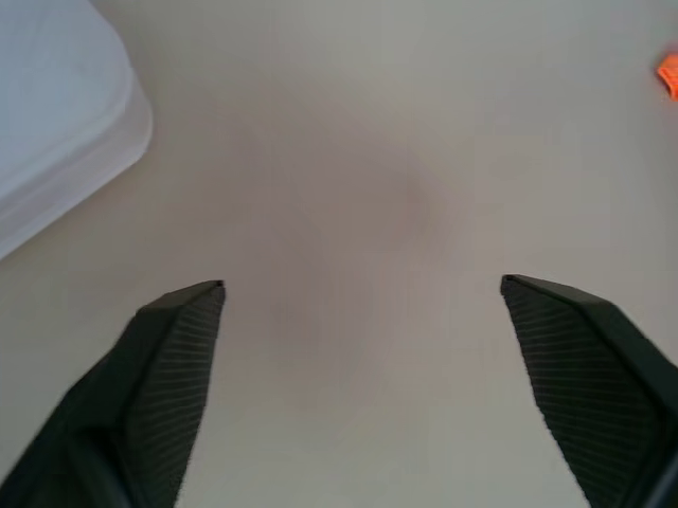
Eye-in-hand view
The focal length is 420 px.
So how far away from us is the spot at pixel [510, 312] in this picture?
3.9 in
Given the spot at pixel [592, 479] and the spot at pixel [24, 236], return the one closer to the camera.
The spot at pixel [592, 479]
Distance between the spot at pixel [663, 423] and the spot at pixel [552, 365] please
1.0 in
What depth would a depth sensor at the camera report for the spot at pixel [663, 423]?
2.2 in
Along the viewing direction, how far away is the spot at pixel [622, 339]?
2.6 in
